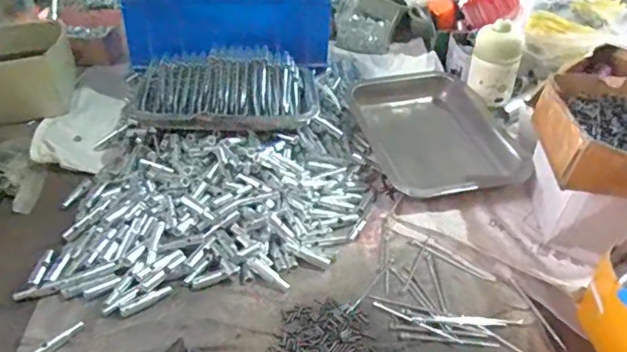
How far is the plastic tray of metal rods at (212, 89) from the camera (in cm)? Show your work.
Edge pixels: (132, 90), (317, 90)
Physical span ≈ 25.9 cm
Span in the image = 317 - 132 = 185 px
Focal length ≈ 510 px
Distance from the camera = focal length * physical span / span in the image = 510 * 25.9 / 185 = 71.4 cm
